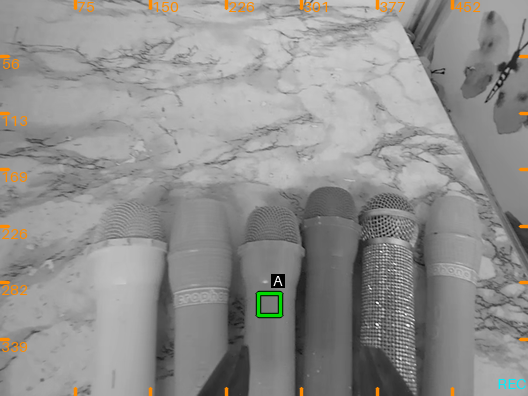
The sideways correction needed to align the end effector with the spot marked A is 0.02 m left.
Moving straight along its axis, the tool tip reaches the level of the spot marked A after 0.08 m.
